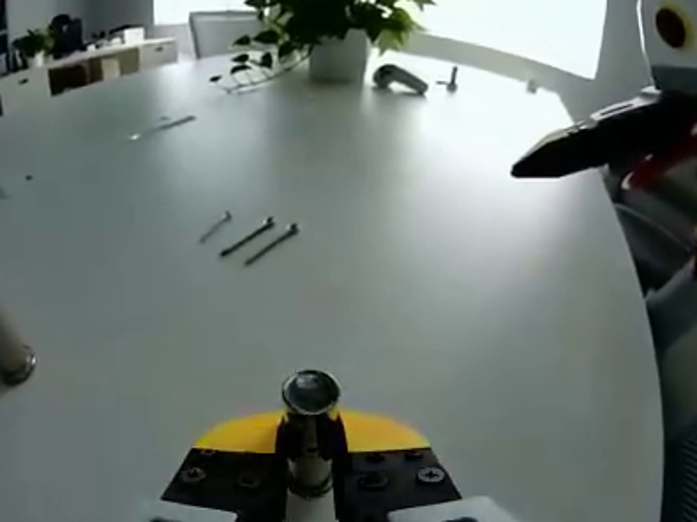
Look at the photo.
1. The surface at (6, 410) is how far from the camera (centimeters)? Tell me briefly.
Relative to the camera, the surface at (6, 410) sits at a depth of 11.0 cm.
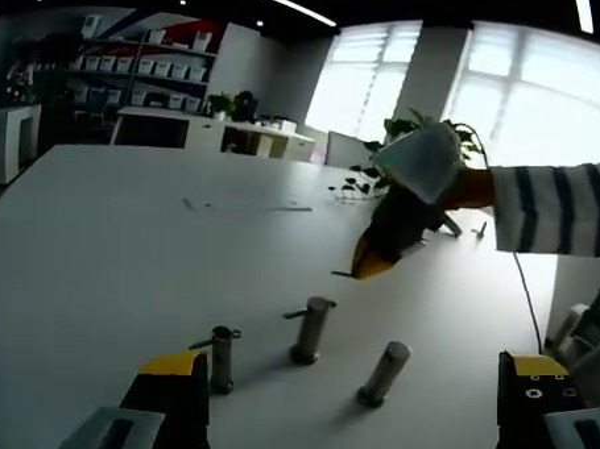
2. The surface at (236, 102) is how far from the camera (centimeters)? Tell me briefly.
Relative to the camera, the surface at (236, 102) sits at a depth of 336.9 cm.
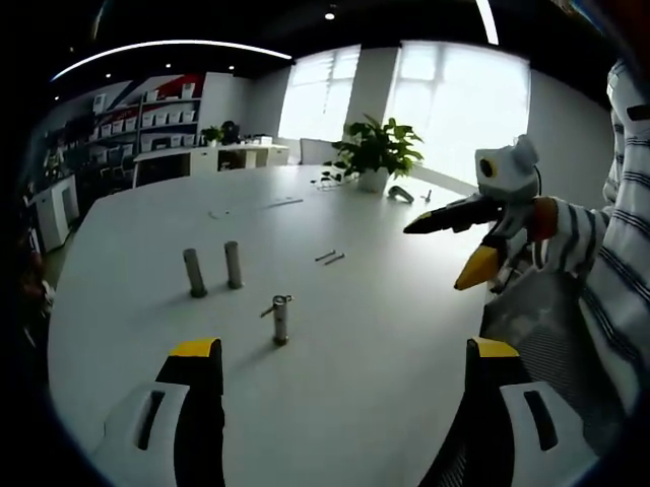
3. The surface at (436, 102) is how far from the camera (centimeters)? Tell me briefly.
Relative to the camera, the surface at (436, 102) sits at a depth of 195.8 cm.
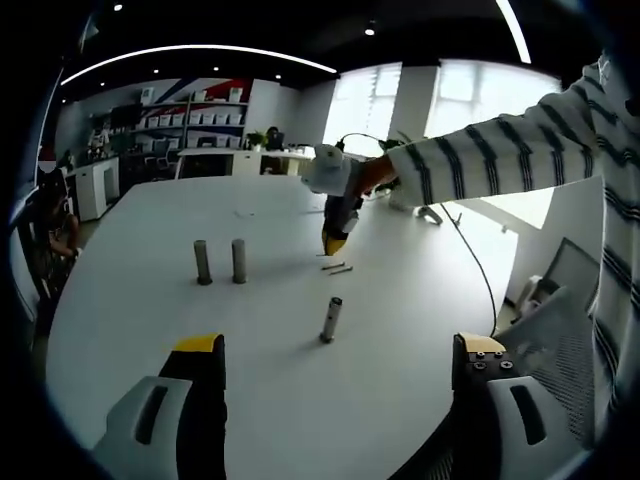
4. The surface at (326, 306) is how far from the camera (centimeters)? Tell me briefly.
Relative to the camera, the surface at (326, 306) sits at a depth of 29.2 cm.
